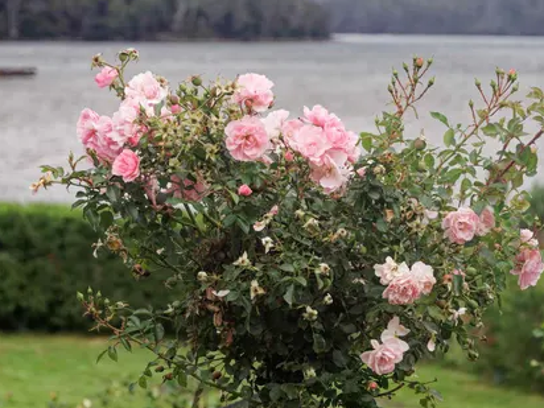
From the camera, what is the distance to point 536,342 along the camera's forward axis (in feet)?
33.5

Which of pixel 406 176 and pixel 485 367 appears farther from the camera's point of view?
pixel 485 367

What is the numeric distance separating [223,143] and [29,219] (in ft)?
32.9

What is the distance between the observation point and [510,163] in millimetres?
2568

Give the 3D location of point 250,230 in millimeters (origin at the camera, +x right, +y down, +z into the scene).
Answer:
(-46, 55, 2405)

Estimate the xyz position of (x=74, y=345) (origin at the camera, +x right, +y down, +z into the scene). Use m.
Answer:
(-2.05, 1.47, 11.96)

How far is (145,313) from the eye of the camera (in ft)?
8.47

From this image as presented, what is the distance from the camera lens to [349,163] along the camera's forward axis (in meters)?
2.44

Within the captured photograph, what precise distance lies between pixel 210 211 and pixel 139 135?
0.22 m

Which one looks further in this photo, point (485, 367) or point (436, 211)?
point (485, 367)

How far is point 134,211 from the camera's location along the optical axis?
237 cm

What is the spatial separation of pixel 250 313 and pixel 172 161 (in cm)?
35

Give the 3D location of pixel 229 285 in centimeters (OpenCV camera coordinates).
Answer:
(-9, 17, 234)

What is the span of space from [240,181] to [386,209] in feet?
1.04

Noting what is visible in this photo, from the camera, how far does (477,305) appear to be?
2.53 metres

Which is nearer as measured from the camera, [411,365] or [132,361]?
[411,365]

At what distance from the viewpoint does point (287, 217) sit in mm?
2389

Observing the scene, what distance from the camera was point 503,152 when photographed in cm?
254

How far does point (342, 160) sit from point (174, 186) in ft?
1.17

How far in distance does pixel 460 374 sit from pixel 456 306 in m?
8.67

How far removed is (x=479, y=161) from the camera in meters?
2.59
